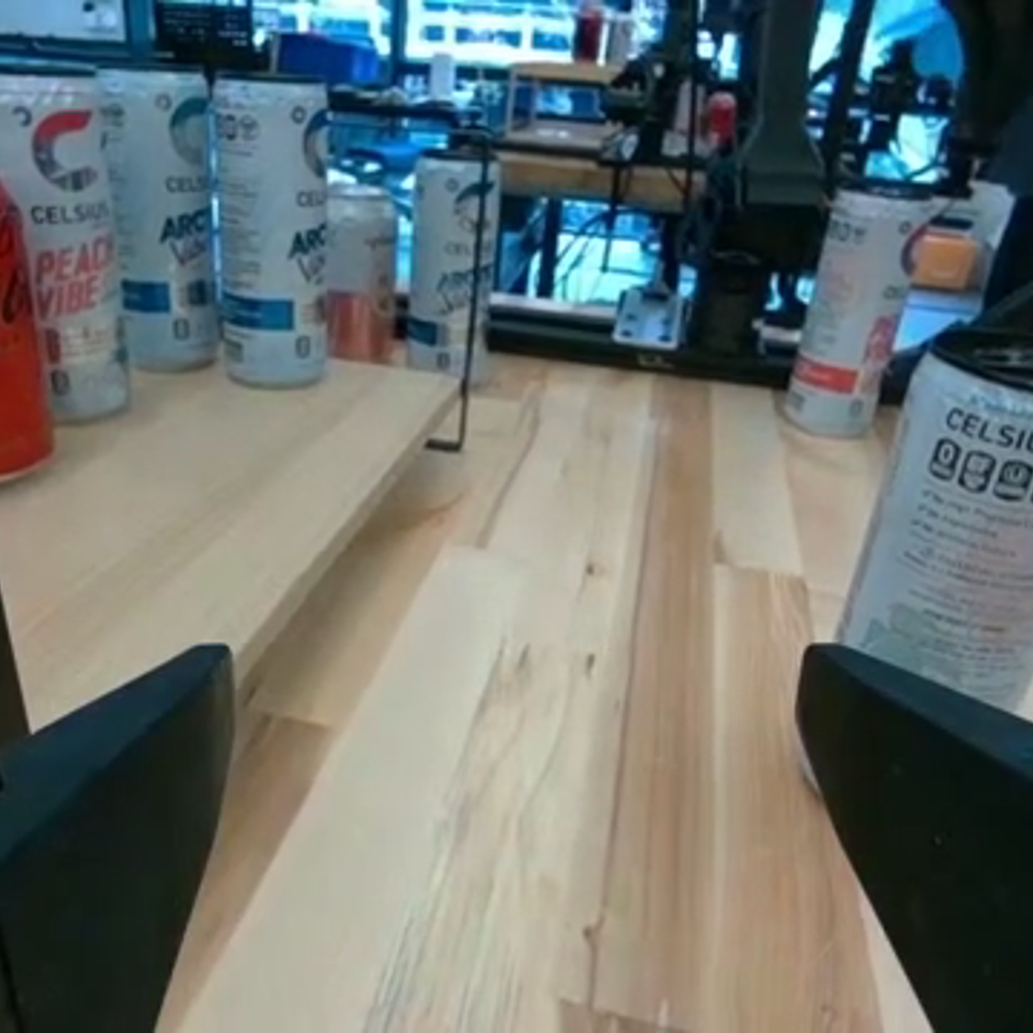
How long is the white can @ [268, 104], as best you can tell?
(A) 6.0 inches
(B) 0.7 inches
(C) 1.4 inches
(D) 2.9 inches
A
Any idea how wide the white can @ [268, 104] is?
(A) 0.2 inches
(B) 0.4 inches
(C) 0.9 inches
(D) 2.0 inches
D
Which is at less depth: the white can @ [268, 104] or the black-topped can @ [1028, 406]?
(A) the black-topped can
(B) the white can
A
